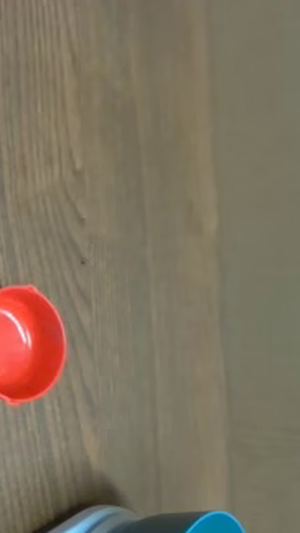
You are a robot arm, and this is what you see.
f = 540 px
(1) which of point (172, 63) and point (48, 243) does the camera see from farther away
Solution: I think point (172, 63).
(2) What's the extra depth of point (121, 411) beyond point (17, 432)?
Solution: by 3.9 inches
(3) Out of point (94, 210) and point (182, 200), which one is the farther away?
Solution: Point (182, 200) is further away.
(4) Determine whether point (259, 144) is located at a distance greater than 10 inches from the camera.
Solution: Yes
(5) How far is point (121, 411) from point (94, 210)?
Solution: 6.3 inches
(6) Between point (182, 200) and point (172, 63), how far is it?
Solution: Just about 5.2 inches.
